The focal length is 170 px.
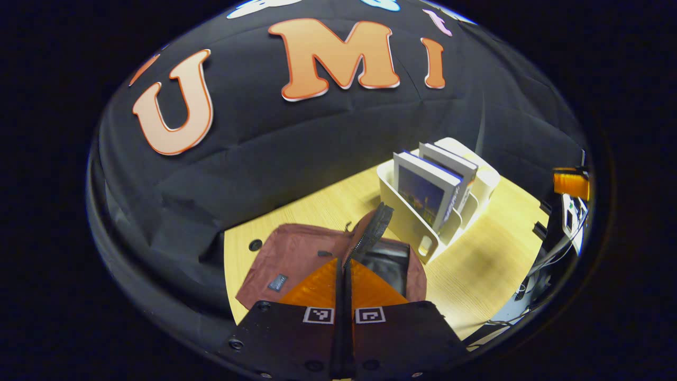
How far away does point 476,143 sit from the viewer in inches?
37.56

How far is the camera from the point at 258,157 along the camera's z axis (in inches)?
17.44

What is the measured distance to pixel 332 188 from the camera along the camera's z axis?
2.250 ft

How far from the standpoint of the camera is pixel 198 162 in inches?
13.68

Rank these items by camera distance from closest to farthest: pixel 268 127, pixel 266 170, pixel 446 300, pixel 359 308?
pixel 359 308 < pixel 446 300 < pixel 268 127 < pixel 266 170

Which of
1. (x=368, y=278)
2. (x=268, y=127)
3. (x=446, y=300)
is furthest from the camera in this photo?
(x=268, y=127)

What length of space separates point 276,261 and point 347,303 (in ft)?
1.091

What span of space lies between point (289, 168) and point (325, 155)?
12.6 centimetres

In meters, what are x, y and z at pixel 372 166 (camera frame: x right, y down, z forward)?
(0.146, -0.135, 0.690)

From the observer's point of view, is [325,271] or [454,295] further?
[454,295]

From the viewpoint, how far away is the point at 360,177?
27.90 inches

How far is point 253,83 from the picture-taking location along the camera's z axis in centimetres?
28.1

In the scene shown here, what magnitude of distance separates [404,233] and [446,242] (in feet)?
0.414

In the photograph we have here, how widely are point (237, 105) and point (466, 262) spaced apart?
74.8 cm

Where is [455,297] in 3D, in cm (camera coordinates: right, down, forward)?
(28.5, 28.4, 26.1)

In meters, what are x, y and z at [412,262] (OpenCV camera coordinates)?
(0.168, 0.174, 0.327)

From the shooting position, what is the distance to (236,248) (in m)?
0.519

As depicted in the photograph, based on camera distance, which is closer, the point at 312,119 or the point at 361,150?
the point at 312,119

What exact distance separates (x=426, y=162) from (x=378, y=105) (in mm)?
304

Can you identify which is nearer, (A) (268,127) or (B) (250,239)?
(A) (268,127)

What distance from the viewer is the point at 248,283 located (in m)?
0.297

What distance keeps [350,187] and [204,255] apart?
0.677 m

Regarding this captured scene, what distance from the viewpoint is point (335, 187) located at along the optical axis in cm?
68.7
